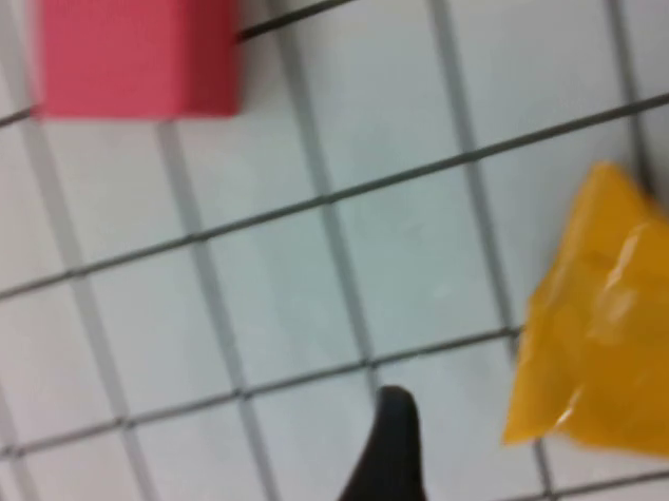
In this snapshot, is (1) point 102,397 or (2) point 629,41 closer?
(2) point 629,41

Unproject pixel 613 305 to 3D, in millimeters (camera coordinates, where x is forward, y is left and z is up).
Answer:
(158, -68, -13)

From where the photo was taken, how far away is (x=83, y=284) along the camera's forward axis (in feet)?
0.651

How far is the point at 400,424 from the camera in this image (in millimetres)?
98

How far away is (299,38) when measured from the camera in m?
0.175

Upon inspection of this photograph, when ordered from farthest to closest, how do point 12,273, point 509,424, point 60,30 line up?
1. point 12,273
2. point 509,424
3. point 60,30

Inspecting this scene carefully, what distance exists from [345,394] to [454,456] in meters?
0.036

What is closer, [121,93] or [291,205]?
[121,93]

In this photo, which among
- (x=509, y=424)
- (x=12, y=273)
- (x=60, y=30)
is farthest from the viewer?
(x=12, y=273)

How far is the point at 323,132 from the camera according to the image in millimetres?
177

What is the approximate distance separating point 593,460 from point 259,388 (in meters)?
0.097

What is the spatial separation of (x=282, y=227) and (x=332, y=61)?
0.156ft

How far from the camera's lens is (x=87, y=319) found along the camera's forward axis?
0.657 ft

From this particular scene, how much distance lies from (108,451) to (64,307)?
4.9 centimetres

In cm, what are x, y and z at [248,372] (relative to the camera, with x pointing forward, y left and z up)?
(19.3, 2.6, -3.7)

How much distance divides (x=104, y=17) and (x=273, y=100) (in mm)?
48

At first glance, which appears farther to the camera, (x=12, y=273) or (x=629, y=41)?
(x=12, y=273)

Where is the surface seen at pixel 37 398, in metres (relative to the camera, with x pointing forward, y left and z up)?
(0.209, 0.097, -0.048)

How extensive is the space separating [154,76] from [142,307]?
0.077 meters

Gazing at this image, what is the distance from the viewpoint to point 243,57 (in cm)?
17.8

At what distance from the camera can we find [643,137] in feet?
0.534

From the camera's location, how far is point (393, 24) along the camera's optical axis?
0.170m

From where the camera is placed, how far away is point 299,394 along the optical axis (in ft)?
0.629
